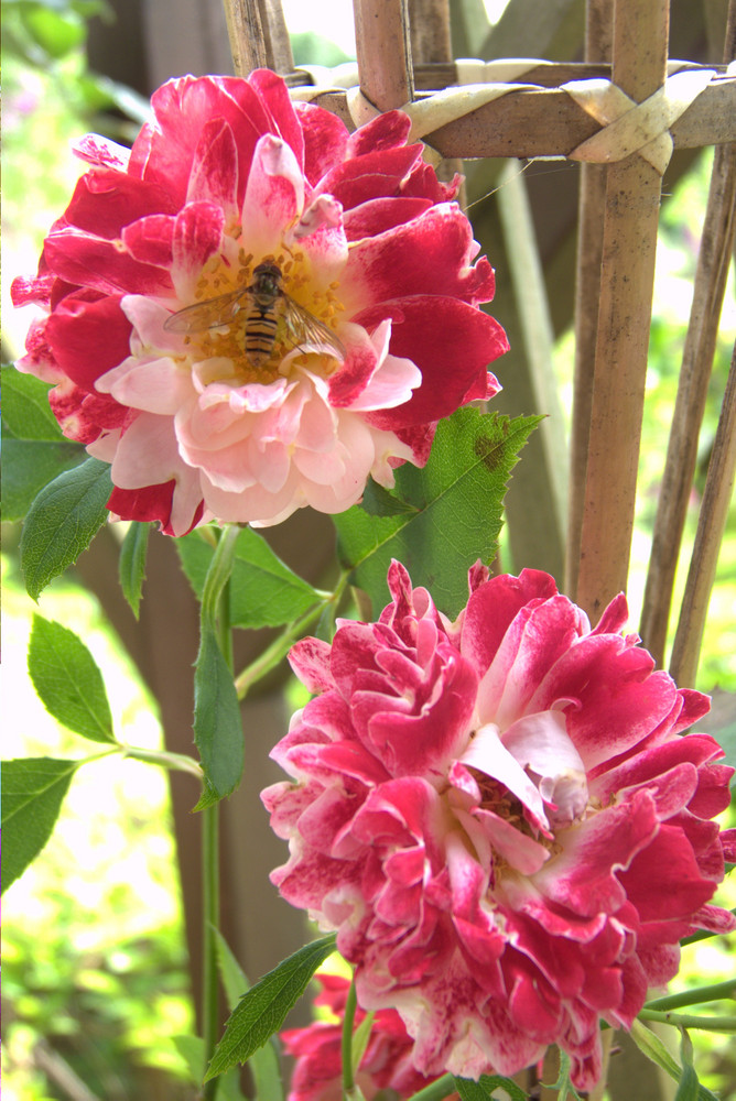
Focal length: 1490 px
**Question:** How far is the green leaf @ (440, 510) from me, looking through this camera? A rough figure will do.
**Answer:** roughly 0.21 metres

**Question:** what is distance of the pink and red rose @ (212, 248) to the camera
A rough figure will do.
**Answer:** roughly 0.18 metres

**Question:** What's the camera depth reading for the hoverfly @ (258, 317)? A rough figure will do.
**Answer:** roughly 0.19 metres

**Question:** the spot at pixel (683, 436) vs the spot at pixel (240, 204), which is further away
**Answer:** the spot at pixel (683, 436)

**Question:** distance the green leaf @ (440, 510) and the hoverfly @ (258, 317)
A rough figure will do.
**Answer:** roughly 0.04 metres

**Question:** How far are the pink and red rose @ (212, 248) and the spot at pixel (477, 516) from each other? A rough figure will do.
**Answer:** roughly 0.05 metres

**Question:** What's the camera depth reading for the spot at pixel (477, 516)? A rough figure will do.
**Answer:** roughly 0.21 metres

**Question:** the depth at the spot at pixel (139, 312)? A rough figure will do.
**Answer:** roughly 0.18 metres

